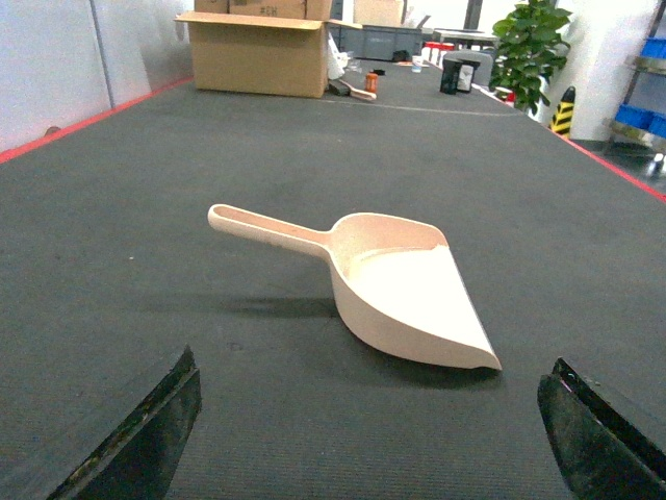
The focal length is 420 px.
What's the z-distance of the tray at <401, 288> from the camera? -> Roughly 48.2 cm
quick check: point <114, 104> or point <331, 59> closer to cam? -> Point <114, 104>
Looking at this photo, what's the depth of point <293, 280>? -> Roughly 49.5 cm
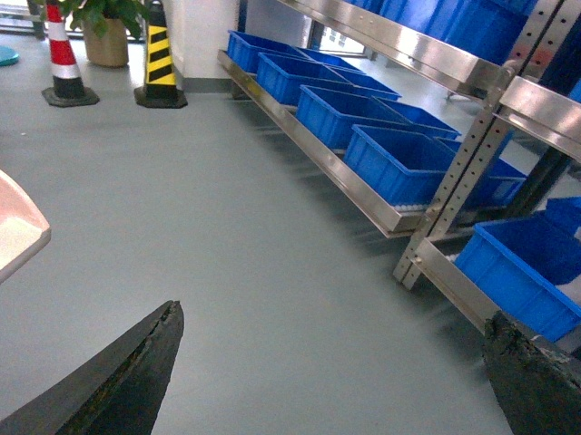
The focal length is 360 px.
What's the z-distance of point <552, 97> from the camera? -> Roughly 85.2 cm
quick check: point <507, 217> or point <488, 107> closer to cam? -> Point <488, 107>
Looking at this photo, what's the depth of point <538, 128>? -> Roughly 89.7 cm
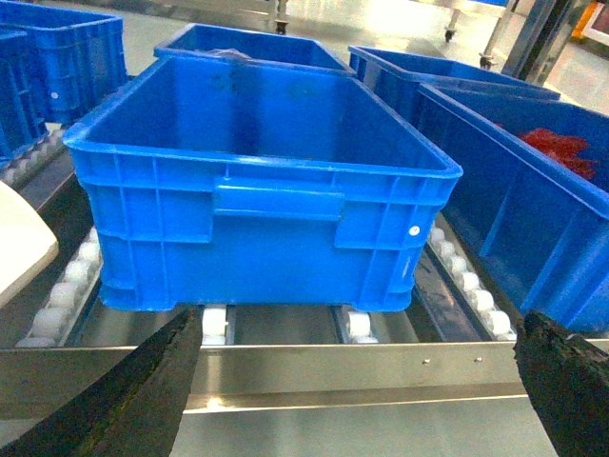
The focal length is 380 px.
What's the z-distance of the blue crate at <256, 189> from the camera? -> Roughly 28.9 cm
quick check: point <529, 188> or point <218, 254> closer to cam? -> Point <218, 254>
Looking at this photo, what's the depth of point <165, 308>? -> Roughly 35.5 cm
